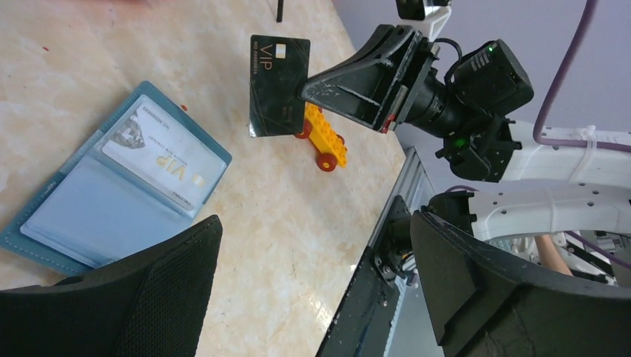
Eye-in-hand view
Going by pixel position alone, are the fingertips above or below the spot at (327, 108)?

below

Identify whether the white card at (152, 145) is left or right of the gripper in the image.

left

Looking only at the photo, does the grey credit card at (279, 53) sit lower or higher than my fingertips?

higher

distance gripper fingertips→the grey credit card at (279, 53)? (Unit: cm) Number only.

17

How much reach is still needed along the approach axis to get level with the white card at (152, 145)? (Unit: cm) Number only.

11

